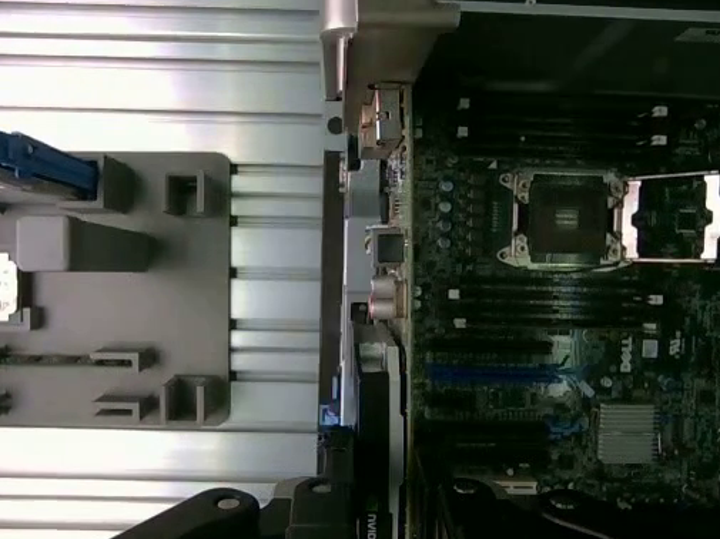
Q1. What does the CPU socket measure across? In m, please. Number only.
A1. 0.080

